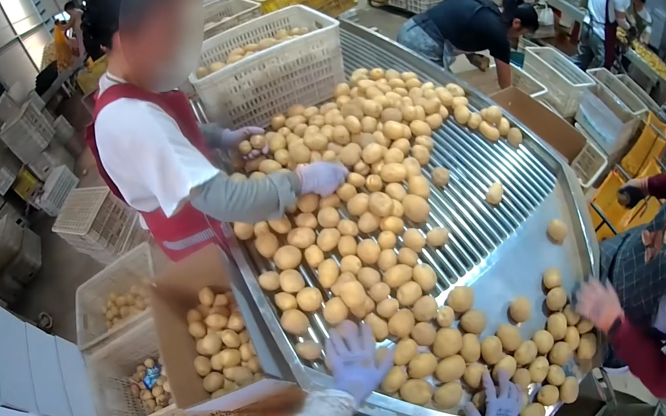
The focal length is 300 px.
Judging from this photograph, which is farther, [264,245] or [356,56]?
[356,56]

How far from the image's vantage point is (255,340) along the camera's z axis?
65.4 cm

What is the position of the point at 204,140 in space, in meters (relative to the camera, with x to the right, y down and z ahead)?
(-0.389, -0.212, 0.851)

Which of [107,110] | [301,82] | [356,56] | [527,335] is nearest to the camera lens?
[107,110]

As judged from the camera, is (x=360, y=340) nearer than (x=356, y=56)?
Yes

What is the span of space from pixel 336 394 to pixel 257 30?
4.052 ft

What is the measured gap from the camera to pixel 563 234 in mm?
674

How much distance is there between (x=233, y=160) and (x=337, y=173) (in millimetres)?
395

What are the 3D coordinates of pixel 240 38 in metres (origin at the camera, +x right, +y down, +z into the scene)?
(-0.354, -0.687, 1.033)

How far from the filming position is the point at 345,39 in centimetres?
139.8

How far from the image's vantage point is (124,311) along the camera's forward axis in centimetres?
117.2

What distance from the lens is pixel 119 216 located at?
58.36 inches

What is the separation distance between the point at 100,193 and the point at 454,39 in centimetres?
217.6

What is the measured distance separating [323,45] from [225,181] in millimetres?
626

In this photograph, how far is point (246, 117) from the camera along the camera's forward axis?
986 millimetres

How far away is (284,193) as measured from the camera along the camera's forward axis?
2.180 feet

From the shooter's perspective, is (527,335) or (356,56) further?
(356,56)

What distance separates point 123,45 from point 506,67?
1.720 metres

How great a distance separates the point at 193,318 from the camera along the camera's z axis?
82.8 cm

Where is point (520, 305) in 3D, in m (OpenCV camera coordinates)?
(0.440, 0.217, 0.575)

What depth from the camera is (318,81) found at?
101.2 centimetres

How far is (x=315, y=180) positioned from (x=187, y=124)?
1.095 feet

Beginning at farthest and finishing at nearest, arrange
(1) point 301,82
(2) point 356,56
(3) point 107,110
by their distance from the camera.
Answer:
(2) point 356,56 > (1) point 301,82 > (3) point 107,110
